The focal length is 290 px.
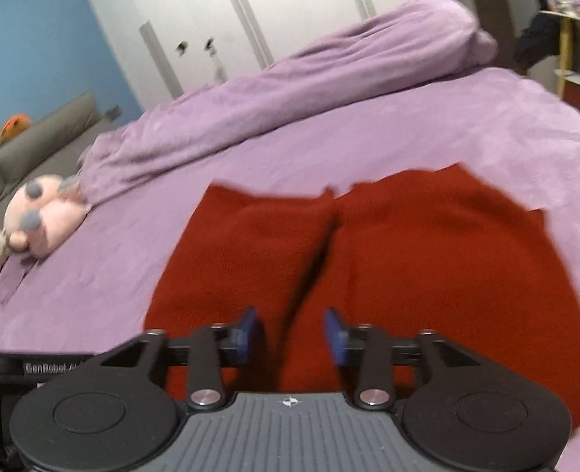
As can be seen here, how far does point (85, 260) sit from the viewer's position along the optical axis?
1.650 ft

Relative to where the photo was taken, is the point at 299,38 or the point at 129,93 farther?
the point at 129,93

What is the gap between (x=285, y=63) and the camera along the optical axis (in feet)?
2.52

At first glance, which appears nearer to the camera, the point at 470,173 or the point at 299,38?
the point at 470,173

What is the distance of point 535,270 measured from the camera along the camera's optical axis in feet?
0.43

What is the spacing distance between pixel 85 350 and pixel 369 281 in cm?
34.9

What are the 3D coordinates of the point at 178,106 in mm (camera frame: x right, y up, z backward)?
(-386, 455, -877)

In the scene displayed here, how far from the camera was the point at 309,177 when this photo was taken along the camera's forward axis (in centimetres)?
37.7

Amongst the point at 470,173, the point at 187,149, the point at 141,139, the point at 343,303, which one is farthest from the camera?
the point at 141,139

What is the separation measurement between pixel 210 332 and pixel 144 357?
26 mm

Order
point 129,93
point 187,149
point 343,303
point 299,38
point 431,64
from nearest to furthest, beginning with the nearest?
point 343,303 < point 431,64 < point 187,149 < point 299,38 < point 129,93

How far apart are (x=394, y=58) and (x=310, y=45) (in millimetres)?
367

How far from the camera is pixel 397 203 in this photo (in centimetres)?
21.8

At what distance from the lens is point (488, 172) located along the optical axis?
243mm

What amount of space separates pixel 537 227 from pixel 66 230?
107.4 cm

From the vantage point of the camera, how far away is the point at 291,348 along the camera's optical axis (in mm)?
145

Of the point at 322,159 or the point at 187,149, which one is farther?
the point at 187,149

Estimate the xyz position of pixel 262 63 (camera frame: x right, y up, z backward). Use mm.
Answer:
(-198, 1227, -1775)

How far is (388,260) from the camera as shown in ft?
0.56

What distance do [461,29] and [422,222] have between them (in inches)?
25.86

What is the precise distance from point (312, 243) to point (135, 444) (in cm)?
15.8

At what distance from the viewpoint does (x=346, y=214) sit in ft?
0.72

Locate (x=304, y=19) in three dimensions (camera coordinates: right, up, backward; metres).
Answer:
(0.096, 1.447, -1.517)
